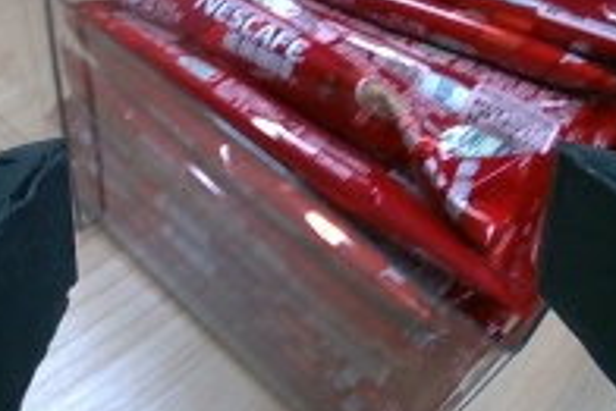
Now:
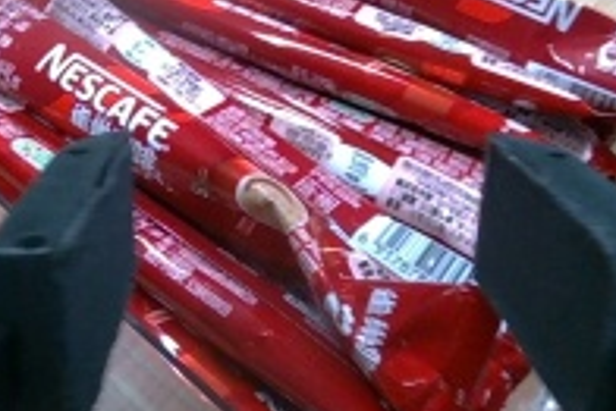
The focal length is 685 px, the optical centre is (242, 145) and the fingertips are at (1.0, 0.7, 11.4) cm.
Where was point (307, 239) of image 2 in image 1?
[411, 121]
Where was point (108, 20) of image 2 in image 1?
out of view
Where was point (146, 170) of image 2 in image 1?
[283, 78]
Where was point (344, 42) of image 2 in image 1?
out of view
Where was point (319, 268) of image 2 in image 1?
[420, 141]
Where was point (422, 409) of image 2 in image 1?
[498, 242]
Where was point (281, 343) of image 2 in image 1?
[388, 200]
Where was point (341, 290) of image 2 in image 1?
[437, 158]
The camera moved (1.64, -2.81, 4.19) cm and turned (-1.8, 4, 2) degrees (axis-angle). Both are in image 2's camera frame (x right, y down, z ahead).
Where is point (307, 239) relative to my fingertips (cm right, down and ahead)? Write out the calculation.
Same point in image 1: (411, 121)
Lens distortion: small
With the camera's turn undone = (411, 121) rotated by (1.8, -4, -2) degrees = (360, 95)
Parallax in y = 95 − 239 = -144 px
Pixels from centre = 95 − 145 = -50 px
Depth = (focal length × move down − pixels from centre × move ahead) / parallax = (685 × (-2.81) − (-50) × 4.19) / (-144) = (-1924.85 − (-209.5)) / (-144) = -1715.35 / (-144) = 11.9 cm
Right of the camera = (x − centre x) × depth / focal length = (307 − 242) × 11.9 / 685 = 1.1 cm
Down from the camera = (y − centre y) × depth / focal length = (239 − 145) × 11.9 / 685 = 1.6 cm
Offset = (right, down, depth) − fingertips = (1.1, 1.6, 11.9) − (1.0, 0.7, 11.4) = (0.1, 0.9, 0.5) cm
Between the fingers? maybe
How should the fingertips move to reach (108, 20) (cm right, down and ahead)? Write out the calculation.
Same point in image 1: out of view, so can't triangulate
Depth by eye ≈ 16.6 cm
Right of the camera = (x − centre x) × depth / focal length = (108 − 242) × 16.6 / 685 = -3.2 cm
Down from the camera = (y − centre y) × depth / focal length = (20 − 145) × 16.6 / 685 = -3.0 cm
Offset = (right, down, depth) − fingertips = (-3.2, -3.0, 16.6) − (1.0, 0.7, 11.4) = (-4.2, -3.7, 5.2) cm
Between the fingers? no
